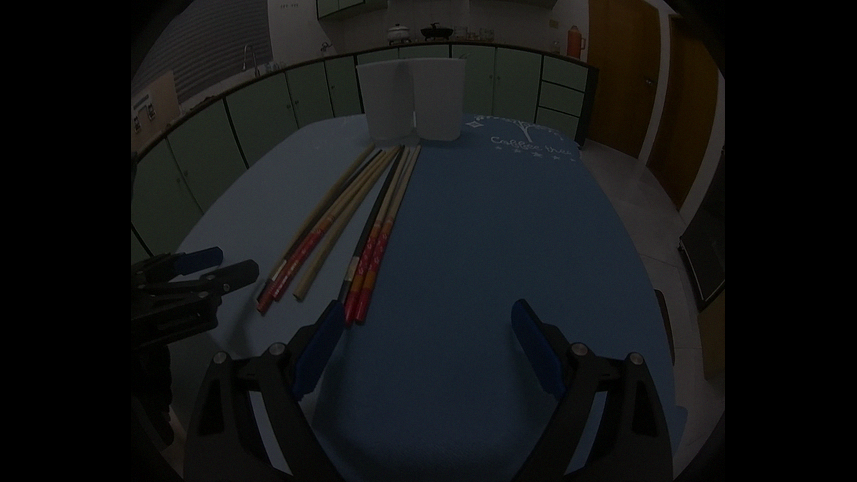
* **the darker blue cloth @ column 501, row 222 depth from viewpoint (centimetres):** 18
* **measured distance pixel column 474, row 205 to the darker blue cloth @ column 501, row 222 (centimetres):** 3
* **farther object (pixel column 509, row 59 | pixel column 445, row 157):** pixel column 509, row 59
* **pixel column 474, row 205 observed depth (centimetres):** 20
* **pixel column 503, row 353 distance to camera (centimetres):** 11
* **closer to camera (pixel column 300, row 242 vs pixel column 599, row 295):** pixel column 599, row 295
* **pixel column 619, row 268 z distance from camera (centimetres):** 14
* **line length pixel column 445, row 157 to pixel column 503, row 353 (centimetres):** 23
